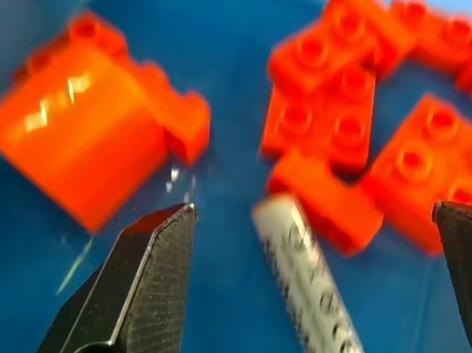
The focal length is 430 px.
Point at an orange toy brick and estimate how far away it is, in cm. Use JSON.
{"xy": [328, 202], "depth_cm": 11.6}
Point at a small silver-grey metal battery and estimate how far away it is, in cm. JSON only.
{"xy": [306, 291], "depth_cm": 10.8}
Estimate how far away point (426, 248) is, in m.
0.13
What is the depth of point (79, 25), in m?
0.13
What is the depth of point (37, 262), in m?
0.11
